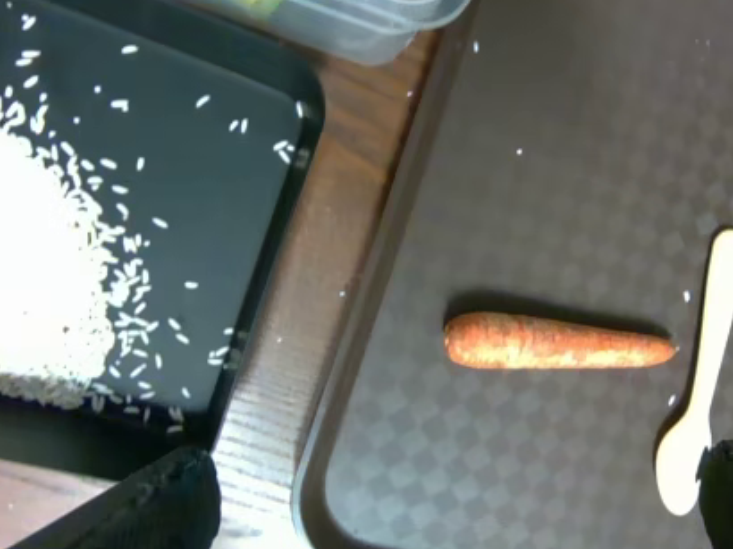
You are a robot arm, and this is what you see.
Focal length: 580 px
the carrot at (496,340) lateral side relative to the gripper = Right.
the carrot at (496,340) forward offset from fingertips along the gripper's pointing direction = 7 inches.
